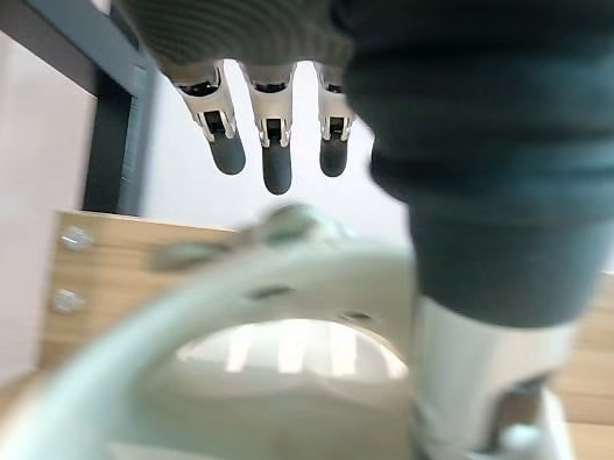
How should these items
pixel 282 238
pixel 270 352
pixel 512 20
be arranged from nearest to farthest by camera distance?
pixel 512 20 < pixel 282 238 < pixel 270 352

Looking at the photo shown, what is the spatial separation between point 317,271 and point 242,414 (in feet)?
0.16

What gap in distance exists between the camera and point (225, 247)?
0.14 meters

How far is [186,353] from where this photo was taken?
0.373ft

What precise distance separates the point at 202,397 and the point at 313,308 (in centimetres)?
4.4

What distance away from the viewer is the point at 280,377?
0.11 meters

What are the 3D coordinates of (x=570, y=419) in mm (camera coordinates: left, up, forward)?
(-93, -67, 126)

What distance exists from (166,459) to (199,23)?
0.331 ft

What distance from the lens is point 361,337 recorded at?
113 millimetres

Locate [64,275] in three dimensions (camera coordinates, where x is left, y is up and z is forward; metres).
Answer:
(0.096, -0.018, 0.136)

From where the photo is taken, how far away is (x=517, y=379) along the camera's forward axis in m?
0.06

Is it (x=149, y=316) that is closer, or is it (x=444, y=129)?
(x=444, y=129)

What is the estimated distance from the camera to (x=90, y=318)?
131 mm

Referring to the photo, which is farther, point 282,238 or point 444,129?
point 282,238

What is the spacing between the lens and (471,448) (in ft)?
0.23

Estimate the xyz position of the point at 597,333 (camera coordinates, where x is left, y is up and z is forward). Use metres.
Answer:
(-0.106, -0.038, 0.131)

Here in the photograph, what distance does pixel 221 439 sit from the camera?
9.4cm

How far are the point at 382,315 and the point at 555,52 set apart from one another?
2.98 inches

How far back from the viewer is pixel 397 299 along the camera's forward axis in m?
0.09

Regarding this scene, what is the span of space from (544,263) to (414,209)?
0.02 metres

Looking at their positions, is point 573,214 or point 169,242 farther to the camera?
point 169,242

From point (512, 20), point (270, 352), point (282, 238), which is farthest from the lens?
point (270, 352)

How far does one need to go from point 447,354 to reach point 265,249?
0.05m
